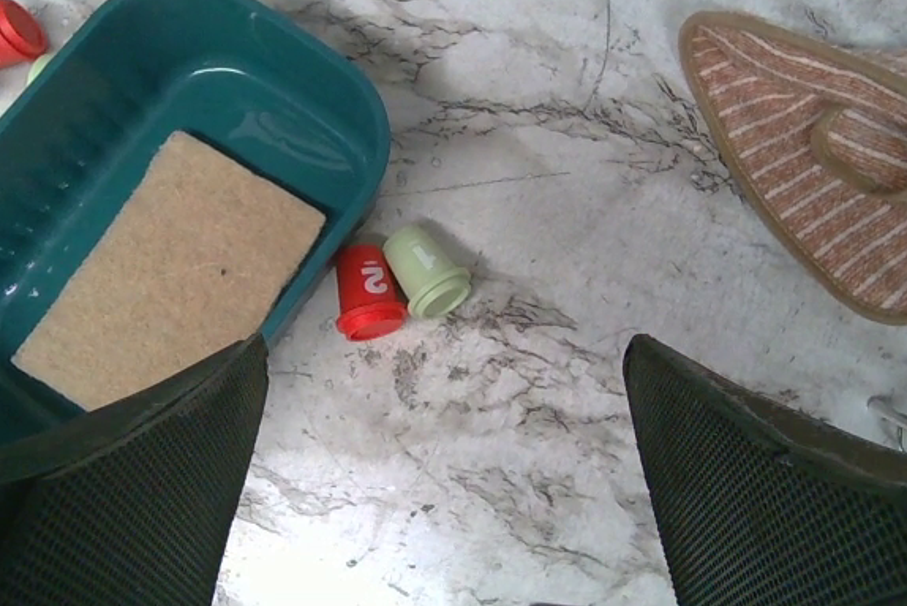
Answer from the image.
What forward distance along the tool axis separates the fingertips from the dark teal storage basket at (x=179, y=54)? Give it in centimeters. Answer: 23.3 cm
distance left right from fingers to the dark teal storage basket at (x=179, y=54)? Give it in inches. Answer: Left by 5.8 in
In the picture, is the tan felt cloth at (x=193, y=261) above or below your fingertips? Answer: Above
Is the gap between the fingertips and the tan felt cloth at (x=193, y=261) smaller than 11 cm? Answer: No
